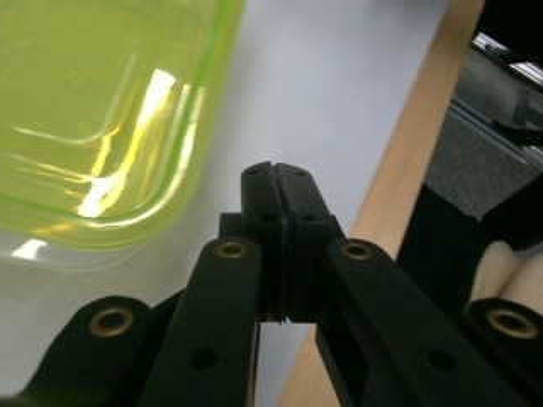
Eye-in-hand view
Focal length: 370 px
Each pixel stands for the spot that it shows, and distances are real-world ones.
The direct distance between pixel (447,185) and pixel (265,38) works out to 102.4 centimetres.
Taking pixel (268,345) as the reference, pixel (265,38) is farther away by 5.2 centimetres.
The camera is separated from pixel (274,173) by 11.2 centimetres.
From the camera's viewpoint, the closer of pixel (447,185) and pixel (464,351) is pixel (464,351).
In camera coordinates, pixel (457,89) has a depth of 123.6 centimetres.
The depth of pixel (194,228) is 13.9 centimetres.
